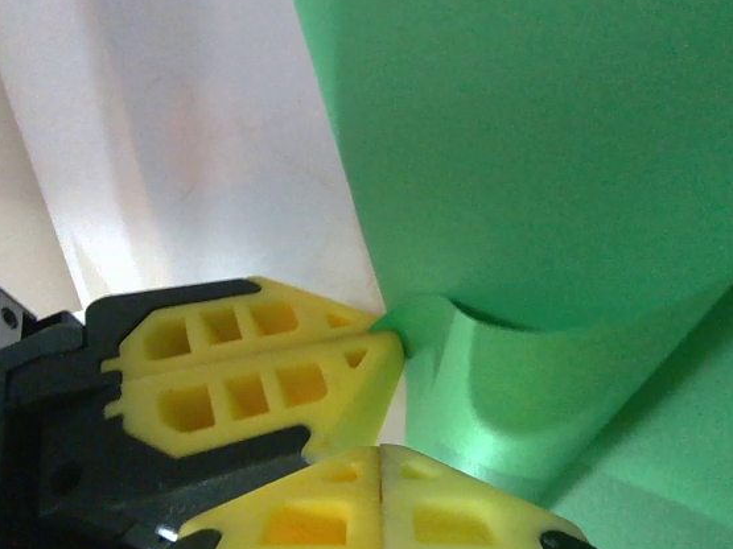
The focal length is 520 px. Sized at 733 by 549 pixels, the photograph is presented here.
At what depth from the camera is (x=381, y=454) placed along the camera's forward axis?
8.5 cm

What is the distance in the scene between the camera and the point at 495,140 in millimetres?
93

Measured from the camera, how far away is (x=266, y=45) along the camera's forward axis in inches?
5.58

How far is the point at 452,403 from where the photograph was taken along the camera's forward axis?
4.62 inches

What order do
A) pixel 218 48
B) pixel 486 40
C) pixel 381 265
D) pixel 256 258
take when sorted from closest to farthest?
pixel 486 40 < pixel 381 265 < pixel 218 48 < pixel 256 258

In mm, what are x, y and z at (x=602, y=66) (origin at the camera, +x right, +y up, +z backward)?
(34, 30, -74)

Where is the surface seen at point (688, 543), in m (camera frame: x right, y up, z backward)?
(0.055, -0.046, -0.086)

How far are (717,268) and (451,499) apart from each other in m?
0.049

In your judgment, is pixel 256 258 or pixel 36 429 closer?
pixel 36 429

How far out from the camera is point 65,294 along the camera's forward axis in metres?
0.642

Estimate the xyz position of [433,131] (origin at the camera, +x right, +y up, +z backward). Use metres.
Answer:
(0.013, 0.028, -0.103)

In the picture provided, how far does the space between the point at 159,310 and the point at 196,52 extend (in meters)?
0.100

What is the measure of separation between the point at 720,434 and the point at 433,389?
6.0 cm

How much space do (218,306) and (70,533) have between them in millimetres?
54

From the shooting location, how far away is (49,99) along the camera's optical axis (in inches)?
15.60

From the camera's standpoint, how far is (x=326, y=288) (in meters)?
0.156

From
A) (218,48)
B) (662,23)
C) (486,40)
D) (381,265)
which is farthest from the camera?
(218,48)

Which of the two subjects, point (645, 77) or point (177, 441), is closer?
point (645, 77)

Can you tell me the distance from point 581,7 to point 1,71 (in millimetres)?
669

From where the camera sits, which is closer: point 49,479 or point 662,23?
point 662,23

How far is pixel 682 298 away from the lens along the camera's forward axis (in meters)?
0.075

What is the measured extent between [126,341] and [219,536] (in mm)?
64

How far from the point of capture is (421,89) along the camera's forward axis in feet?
0.337
